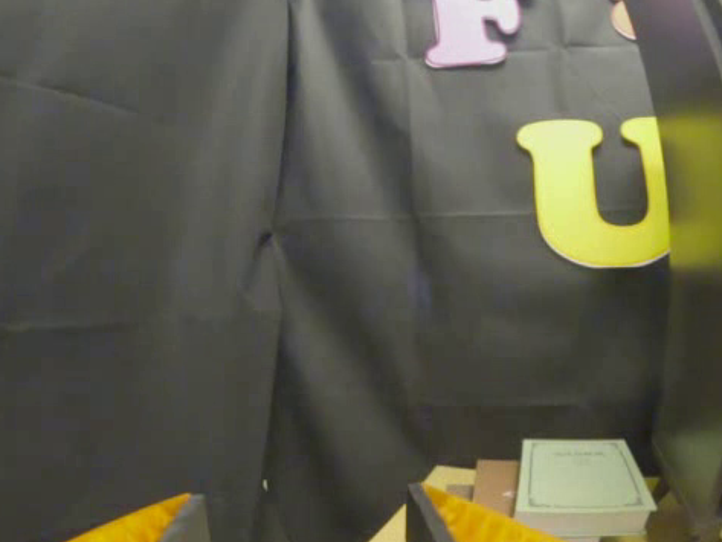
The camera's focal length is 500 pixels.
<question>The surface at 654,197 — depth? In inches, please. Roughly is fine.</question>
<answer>31 inches</answer>
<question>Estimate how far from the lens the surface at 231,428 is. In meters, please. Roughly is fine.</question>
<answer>0.88 meters</answer>
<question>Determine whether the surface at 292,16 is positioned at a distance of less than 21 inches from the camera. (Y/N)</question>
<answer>N</answer>
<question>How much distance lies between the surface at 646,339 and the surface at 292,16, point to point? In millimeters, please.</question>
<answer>1197 millimeters</answer>
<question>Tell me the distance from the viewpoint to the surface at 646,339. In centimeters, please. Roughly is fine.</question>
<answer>80 centimeters</answer>
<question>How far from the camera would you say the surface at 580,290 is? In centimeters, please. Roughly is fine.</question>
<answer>86 centimeters</answer>
